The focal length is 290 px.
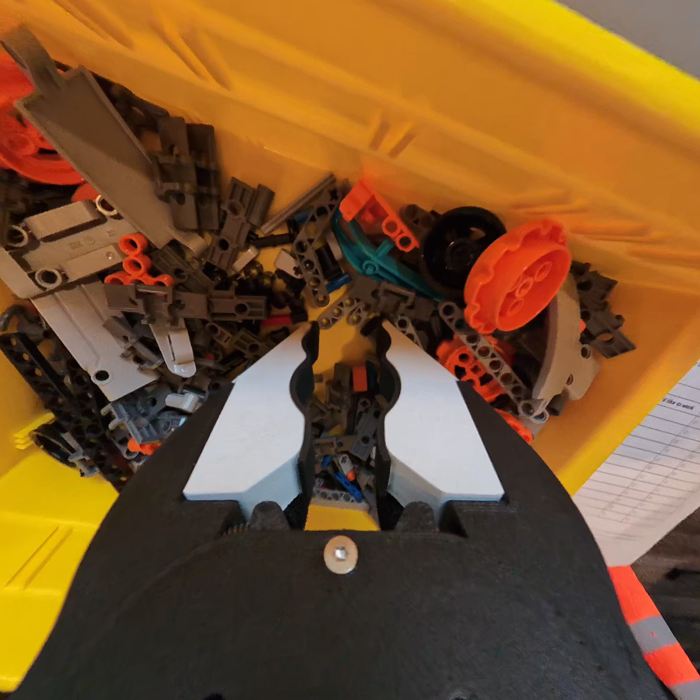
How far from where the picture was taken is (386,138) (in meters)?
0.073

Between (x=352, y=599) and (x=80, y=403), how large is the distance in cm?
15.6

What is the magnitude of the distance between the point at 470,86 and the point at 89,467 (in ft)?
0.704

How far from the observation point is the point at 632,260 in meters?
0.102

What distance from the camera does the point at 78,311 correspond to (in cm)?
12.4

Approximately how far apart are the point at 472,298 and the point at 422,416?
0.042 metres

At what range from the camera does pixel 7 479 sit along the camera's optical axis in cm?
15.0

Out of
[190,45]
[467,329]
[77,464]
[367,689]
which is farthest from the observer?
[77,464]

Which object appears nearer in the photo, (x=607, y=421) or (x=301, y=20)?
(x=301, y=20)

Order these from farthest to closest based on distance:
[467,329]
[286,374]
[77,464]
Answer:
[77,464]
[467,329]
[286,374]

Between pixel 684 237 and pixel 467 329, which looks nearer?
pixel 684 237

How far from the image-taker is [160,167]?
0.376ft

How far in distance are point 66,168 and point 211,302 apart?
0.222ft

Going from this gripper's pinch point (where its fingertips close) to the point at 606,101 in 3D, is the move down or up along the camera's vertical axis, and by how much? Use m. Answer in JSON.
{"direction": "up", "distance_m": 0.021}

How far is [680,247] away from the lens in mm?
78

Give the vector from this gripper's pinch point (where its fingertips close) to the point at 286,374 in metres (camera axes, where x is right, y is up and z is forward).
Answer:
(-0.021, -0.023, -0.055)

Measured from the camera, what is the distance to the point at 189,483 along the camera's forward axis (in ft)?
0.215

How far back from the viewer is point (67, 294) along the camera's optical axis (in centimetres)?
12.2

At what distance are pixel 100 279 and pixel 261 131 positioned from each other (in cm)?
9.7

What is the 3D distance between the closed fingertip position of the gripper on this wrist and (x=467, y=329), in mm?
59

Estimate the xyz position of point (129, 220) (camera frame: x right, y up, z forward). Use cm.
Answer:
(-8.6, 5.1, 11.4)

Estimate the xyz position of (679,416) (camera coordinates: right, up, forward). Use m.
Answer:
(0.220, -0.045, 0.197)

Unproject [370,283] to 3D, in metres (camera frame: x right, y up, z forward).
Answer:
(0.009, 0.030, 0.133)

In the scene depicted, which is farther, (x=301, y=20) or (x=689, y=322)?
(x=689, y=322)

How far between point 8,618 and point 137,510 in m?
0.127

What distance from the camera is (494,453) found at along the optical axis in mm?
72

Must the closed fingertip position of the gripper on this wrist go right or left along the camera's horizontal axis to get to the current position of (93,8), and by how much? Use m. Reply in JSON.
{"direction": "left", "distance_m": 0.051}
